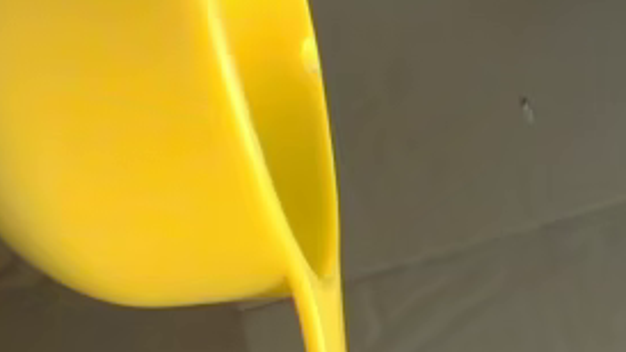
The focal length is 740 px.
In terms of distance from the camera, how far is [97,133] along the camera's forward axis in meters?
0.078

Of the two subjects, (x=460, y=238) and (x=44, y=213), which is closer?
(x=44, y=213)

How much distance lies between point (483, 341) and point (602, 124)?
0.773 feet

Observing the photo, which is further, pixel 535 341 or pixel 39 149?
pixel 535 341

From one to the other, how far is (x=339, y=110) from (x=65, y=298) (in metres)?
0.336

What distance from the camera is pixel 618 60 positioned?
0.670 meters

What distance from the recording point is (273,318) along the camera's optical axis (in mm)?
810

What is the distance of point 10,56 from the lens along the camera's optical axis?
0.077 meters

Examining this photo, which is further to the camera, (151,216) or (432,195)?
(432,195)

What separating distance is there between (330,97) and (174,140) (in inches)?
28.04

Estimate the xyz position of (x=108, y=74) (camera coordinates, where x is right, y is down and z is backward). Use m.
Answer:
(-0.020, -0.010, -0.075)

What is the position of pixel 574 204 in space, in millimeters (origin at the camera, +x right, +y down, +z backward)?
(245, 27, -682)

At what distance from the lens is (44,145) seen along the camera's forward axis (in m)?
0.079

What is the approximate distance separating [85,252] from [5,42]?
0.024 m

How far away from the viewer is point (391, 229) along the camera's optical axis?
752 mm

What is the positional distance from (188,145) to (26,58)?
0.059 feet

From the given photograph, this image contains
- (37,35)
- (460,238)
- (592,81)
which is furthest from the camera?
(460,238)

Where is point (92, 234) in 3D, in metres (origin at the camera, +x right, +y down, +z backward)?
(-0.024, 0.007, -0.083)

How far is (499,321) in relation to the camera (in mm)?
705

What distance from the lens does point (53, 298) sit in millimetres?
569

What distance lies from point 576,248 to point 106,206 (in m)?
0.659

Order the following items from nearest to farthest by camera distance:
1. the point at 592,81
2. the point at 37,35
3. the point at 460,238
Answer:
the point at 37,35
the point at 592,81
the point at 460,238

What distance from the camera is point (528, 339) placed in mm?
694
